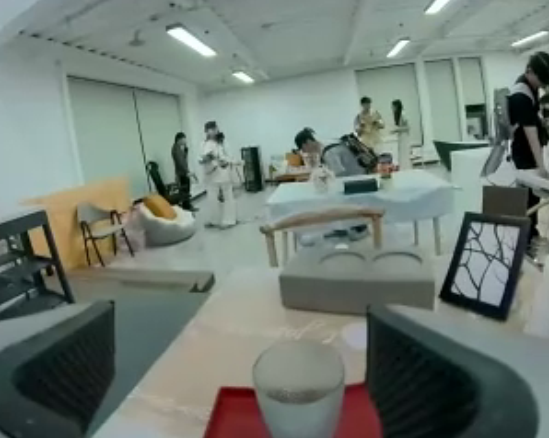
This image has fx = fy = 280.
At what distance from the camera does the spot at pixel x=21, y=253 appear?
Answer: Approximately 1.48 m.
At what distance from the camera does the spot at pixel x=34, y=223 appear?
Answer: Approximately 1.16 m.
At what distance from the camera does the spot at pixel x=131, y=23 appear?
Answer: Approximately 2.42 m.
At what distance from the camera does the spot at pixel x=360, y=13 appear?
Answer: Approximately 3.10 m.
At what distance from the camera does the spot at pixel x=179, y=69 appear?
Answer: Approximately 4.34 m.
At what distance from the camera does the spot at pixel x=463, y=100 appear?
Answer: Approximately 4.85 m.
